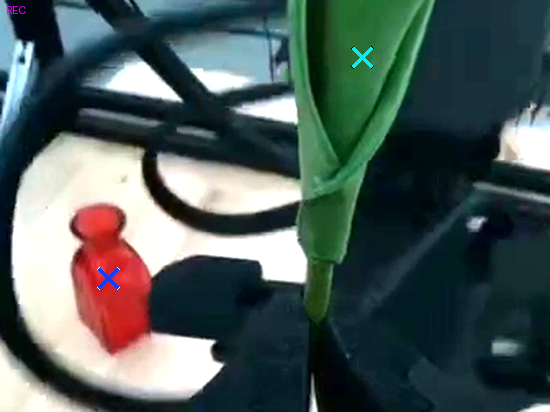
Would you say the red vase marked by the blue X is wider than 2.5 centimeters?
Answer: Yes.
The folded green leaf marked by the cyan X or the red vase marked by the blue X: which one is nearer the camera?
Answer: The folded green leaf.
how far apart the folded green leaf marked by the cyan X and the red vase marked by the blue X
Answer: 32.4 centimeters.
